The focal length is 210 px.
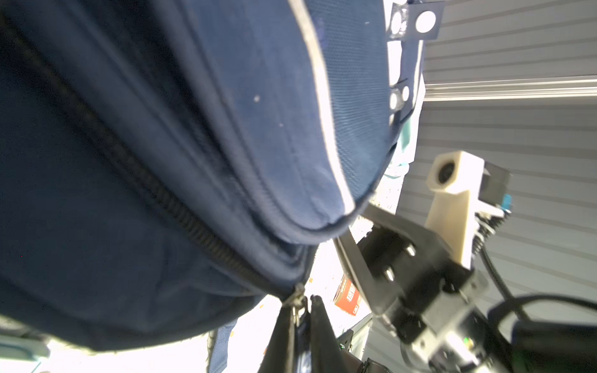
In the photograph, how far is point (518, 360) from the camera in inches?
5.59

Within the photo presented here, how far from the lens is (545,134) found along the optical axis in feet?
1.866

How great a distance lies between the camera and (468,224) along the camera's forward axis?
15.9 centimetres

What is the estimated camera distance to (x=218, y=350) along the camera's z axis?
225 mm

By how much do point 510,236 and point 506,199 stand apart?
1.936 feet

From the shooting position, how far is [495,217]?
16.6 cm

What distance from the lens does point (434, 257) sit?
0.144 meters

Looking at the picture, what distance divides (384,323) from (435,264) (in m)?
0.051

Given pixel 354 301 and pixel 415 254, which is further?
pixel 354 301

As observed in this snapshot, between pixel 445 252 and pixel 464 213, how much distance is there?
1.54 inches

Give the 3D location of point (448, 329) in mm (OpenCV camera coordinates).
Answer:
(91, 81, 129)

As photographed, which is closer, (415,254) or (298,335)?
(298,335)

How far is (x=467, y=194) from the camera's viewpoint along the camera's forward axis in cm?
16.2

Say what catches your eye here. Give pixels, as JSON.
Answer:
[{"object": "student bag", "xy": [161, 161]}]

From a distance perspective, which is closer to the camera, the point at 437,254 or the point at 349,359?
the point at 437,254

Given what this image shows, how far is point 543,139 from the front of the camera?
0.569m

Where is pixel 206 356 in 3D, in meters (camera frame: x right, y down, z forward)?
(-0.092, 0.159, 0.215)

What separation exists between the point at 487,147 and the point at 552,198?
186 mm
